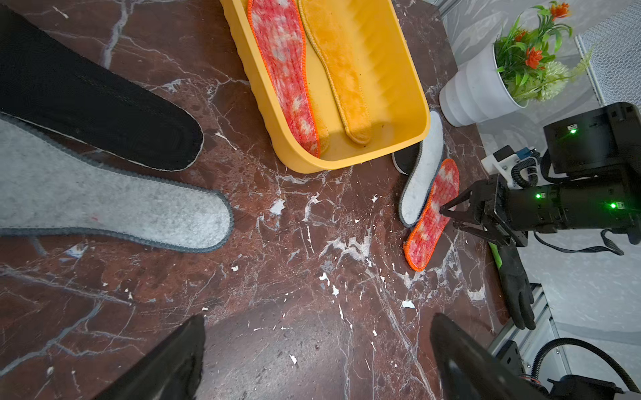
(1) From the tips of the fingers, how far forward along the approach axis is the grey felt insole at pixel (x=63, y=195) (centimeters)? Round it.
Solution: 10
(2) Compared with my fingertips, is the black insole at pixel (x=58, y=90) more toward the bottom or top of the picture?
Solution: top
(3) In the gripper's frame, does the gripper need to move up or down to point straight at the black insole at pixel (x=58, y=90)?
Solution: up
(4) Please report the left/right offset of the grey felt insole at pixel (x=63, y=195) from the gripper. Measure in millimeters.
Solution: left 202
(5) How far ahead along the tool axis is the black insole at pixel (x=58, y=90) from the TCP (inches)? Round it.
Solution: 6
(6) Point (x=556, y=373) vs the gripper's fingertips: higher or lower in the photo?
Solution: lower
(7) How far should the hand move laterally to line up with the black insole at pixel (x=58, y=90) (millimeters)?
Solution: left 215
